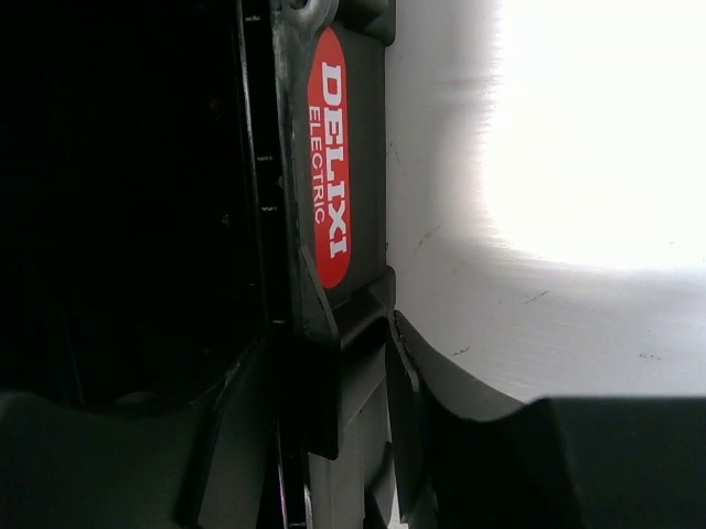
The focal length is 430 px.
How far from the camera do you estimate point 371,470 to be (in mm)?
184

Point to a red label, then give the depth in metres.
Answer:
(331, 154), 0.134 metres

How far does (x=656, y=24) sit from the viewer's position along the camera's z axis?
0.138 metres

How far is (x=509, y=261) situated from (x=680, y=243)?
59 millimetres

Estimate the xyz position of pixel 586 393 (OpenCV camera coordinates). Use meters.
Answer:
(0.098, 0.052, 0.181)

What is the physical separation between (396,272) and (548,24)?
0.118 m

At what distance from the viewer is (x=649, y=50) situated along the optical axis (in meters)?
0.141

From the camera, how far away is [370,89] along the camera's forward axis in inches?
6.59

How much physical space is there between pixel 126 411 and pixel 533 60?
0.170 metres

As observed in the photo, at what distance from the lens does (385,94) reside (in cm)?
19.0

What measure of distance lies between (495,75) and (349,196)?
77mm

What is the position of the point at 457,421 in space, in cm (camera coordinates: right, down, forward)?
(1.1, 1.6, 4.5)

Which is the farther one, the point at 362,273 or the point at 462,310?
the point at 462,310

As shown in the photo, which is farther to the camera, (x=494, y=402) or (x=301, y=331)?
(x=301, y=331)

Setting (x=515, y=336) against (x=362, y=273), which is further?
(x=515, y=336)

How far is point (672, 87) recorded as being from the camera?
0.460ft

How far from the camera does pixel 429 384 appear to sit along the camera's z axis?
0.276 feet

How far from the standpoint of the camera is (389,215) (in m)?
0.206
